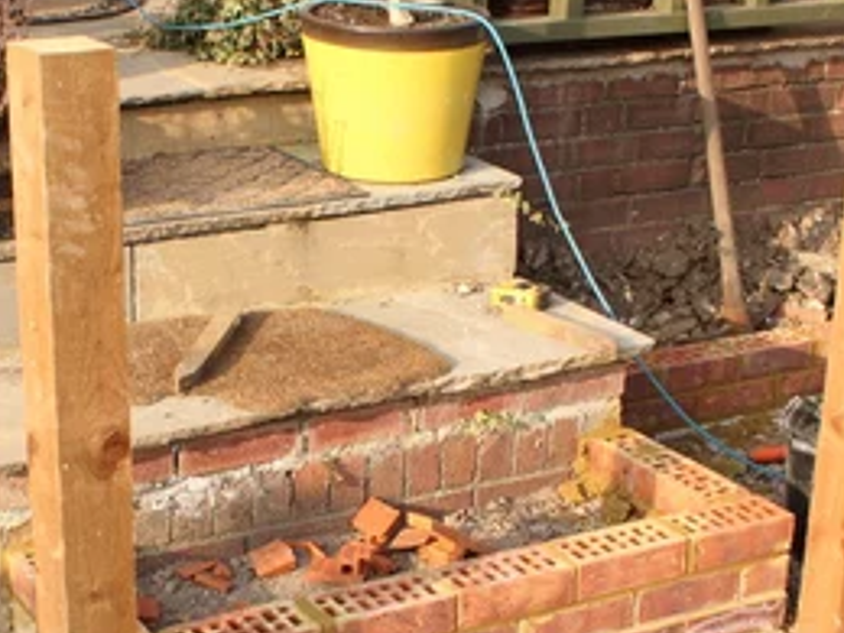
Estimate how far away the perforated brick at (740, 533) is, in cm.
415.2
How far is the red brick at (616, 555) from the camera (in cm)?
403.1
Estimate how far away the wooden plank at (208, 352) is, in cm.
443.0
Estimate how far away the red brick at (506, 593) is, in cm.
391.4
